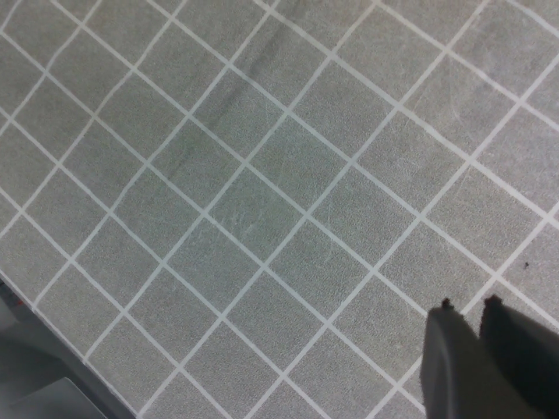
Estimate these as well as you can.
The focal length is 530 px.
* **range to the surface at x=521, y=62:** 290 mm
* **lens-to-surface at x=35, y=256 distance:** 336 mm
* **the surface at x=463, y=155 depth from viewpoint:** 290 mm
